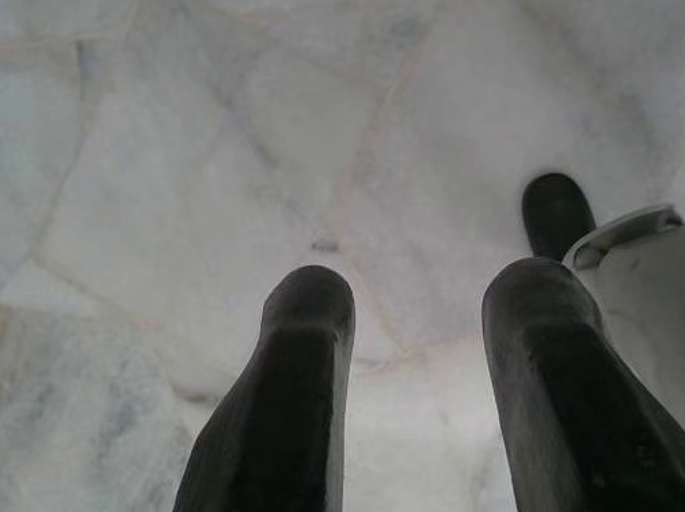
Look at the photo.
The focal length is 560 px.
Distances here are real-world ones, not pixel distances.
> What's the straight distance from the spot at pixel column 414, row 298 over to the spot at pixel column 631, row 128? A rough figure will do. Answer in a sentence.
A string stretched from the spot at pixel column 414, row 298 to the spot at pixel column 631, row 128 would measure 281 millimetres.
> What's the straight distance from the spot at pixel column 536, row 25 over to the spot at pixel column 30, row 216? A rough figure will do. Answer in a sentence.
A string stretched from the spot at pixel column 536, row 25 to the spot at pixel column 30, row 216 would measure 613 millimetres.
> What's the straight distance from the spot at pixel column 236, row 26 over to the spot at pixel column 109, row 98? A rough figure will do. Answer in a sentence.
A string stretched from the spot at pixel column 236, row 26 to the spot at pixel column 109, row 98 would measure 170 millimetres.
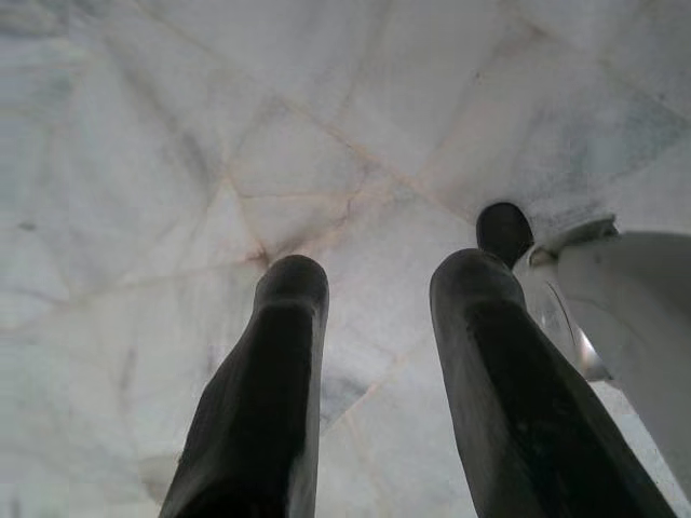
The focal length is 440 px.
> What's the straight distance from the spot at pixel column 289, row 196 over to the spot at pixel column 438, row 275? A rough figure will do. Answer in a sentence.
A string stretched from the spot at pixel column 289, row 196 to the spot at pixel column 438, row 275 would measure 539 millimetres.
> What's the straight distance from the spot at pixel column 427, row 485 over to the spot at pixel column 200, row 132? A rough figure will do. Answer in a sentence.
A string stretched from the spot at pixel column 427, row 485 to the spot at pixel column 200, row 132 would measure 606 millimetres.
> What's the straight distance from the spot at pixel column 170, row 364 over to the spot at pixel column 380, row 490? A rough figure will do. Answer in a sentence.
A string stretched from the spot at pixel column 170, row 364 to the spot at pixel column 380, row 490 would measure 378 millimetres.
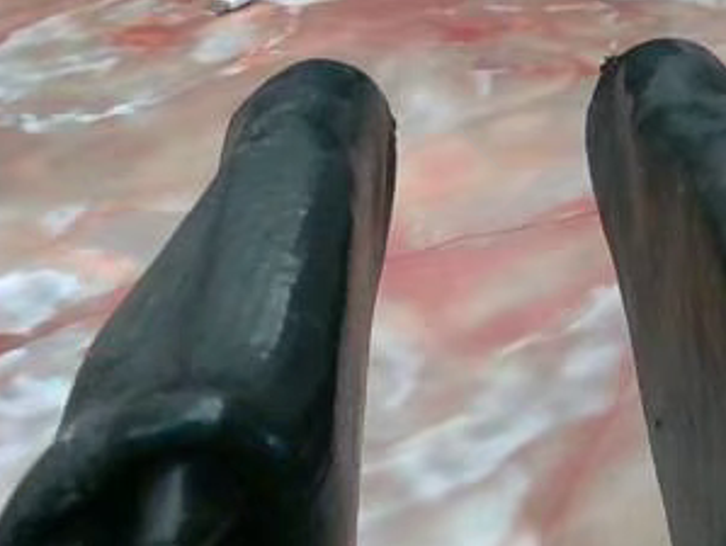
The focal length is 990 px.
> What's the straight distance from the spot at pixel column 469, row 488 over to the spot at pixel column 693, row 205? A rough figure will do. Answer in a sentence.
A string stretched from the spot at pixel column 469, row 488 to the spot at pixel column 693, row 205 would measure 191 millimetres.
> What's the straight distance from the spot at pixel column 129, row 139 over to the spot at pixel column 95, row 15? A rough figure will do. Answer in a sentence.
A string stretched from the spot at pixel column 129, row 139 to the spot at pixel column 95, row 15 would measure 192 millimetres.
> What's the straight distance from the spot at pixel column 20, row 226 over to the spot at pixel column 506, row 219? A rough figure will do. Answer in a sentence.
A string stretched from the spot at pixel column 20, row 226 to the spot at pixel column 506, row 219 would measure 189 millimetres.
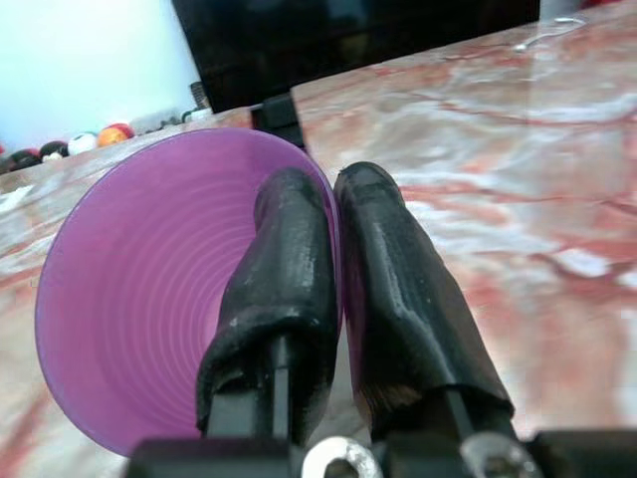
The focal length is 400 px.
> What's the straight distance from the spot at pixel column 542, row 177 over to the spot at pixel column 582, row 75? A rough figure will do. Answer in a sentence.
A string stretched from the spot at pixel column 542, row 177 to the spot at pixel column 582, row 75 would measure 294 millimetres.
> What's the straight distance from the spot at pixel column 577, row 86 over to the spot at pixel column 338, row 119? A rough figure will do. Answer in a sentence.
A string stretched from the spot at pixel column 577, row 86 to the spot at pixel column 338, row 119 would measure 298 millimetres.
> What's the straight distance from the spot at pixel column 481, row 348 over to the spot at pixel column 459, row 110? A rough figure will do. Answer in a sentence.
A string stretched from the spot at pixel column 481, row 348 to the spot at pixel column 459, row 110 would measure 486 millimetres.
